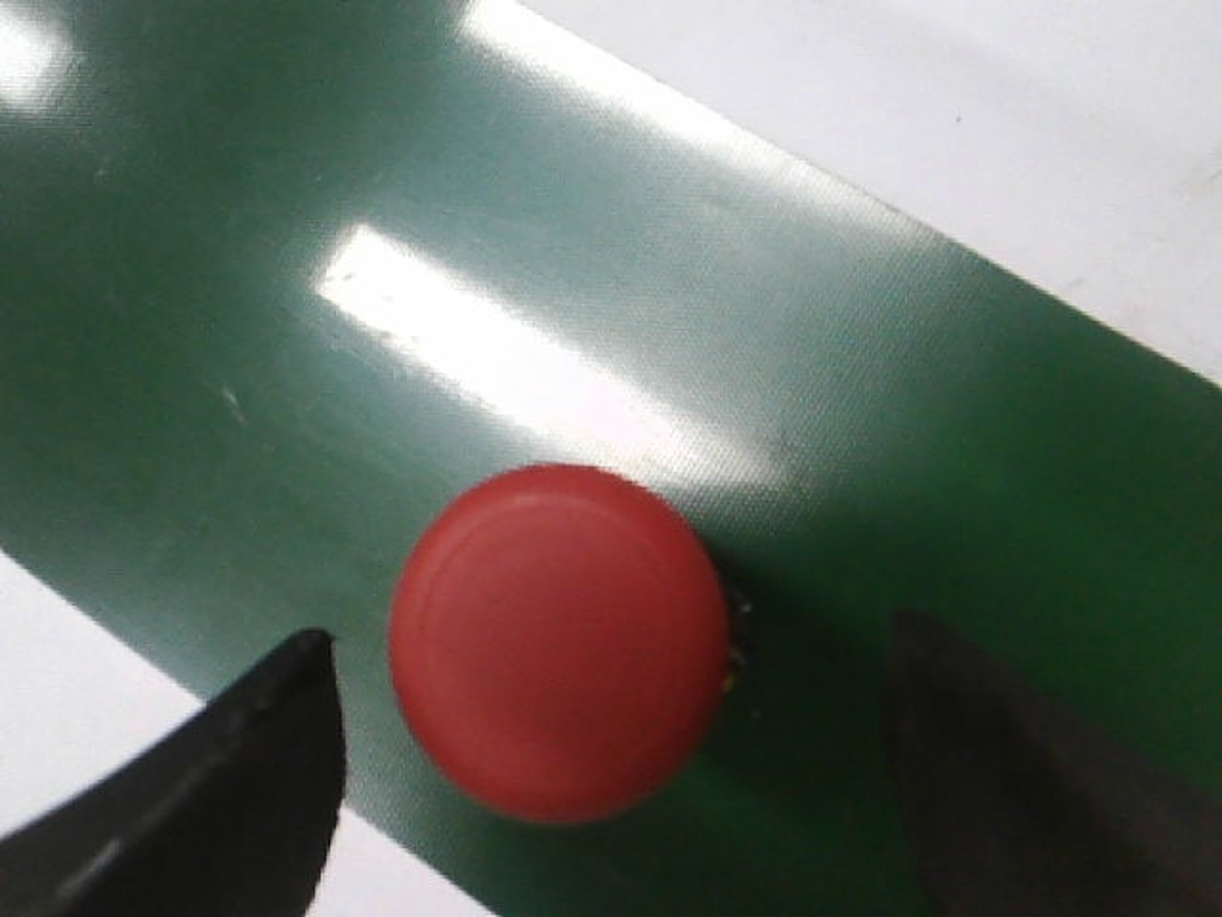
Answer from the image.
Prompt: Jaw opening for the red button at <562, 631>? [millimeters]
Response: 38

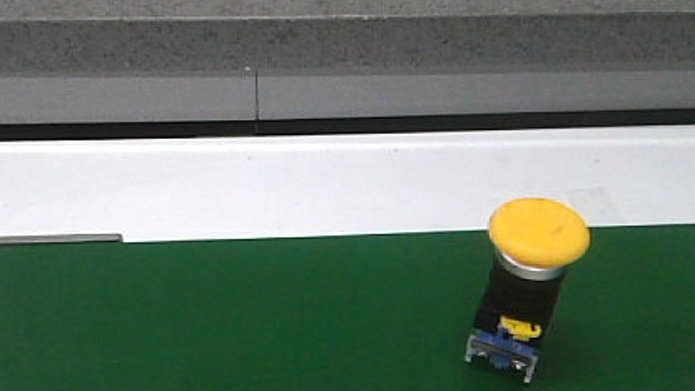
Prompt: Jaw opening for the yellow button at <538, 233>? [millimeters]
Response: 37

